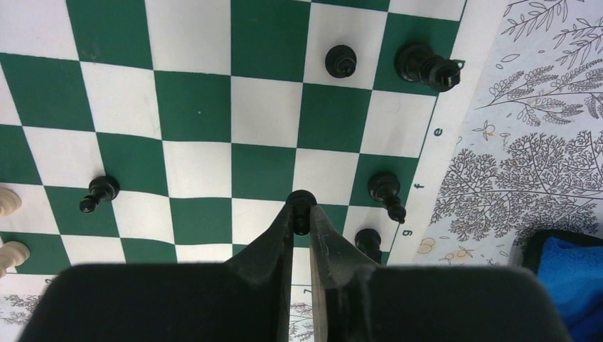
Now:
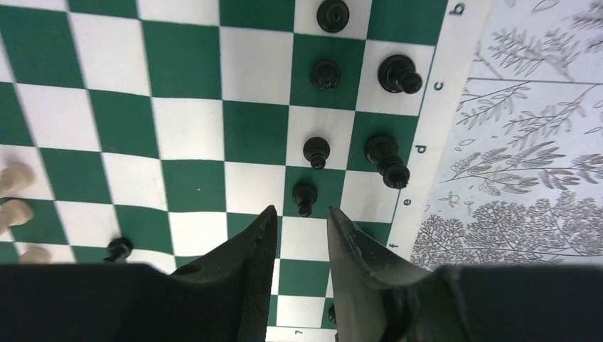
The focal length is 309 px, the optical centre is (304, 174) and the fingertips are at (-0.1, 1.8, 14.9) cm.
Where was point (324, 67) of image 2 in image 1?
out of view
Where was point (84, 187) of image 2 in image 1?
[59, 108]
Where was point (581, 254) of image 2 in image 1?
out of view
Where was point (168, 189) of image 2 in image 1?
[163, 111]
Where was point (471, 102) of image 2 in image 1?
[520, 5]
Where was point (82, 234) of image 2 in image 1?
[58, 171]
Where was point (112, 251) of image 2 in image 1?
[94, 190]
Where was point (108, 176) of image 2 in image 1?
[89, 94]
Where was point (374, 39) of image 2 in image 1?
out of view
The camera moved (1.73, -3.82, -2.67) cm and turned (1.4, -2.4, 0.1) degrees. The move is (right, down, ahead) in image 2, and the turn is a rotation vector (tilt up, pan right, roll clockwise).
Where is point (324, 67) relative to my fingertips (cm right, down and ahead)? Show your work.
Same point in image 1: out of view, so can't triangulate
Depth by eye ≈ 15.5 cm
Right of the camera = (x - centre x) × depth / focal length = (324 - 304) × 15.5 / 309 = 1.0 cm
Down from the camera = (y - centre y) × depth / focal length = (67 - 174) × 15.5 / 309 = -5.4 cm
Offset = (right, down, depth) - fingertips = (1.0, -5.4, 15.5) - (-0.1, 1.8, 14.9) = (1.1, -7.2, 0.6) cm
If I closed now, would that point be between the fingertips? no
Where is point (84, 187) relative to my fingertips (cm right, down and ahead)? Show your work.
Same point in image 1: (59, 108)
Lens distortion: small
Without the rotation = (59, 108) rotated by (-1.4, 2.4, -0.1) degrees = (80, 118)
Shift in y = 118 - 187 = -69 px
Pixels from centre = 118 - 174 = -56 px
Depth = (focal length × move down - pixels from centre × move ahead) / shift = (309 × (-3.82) - (-56) × (-2.67)) / (-69) = (-1180.38 - 149.52) / (-69) = -1329.9 / (-69) = 19.3 cm
Right of the camera ≈ -13.9 cm
Down from the camera ≈ 0.8 cm
Offset = (right, down, depth) - fingertips = (-13.9, 0.8, 19.3) - (-0.1, 1.8, 14.9) = (-13.8, -1.0, 4.4) cm
If I closed now, would that point be between the fingertips? no
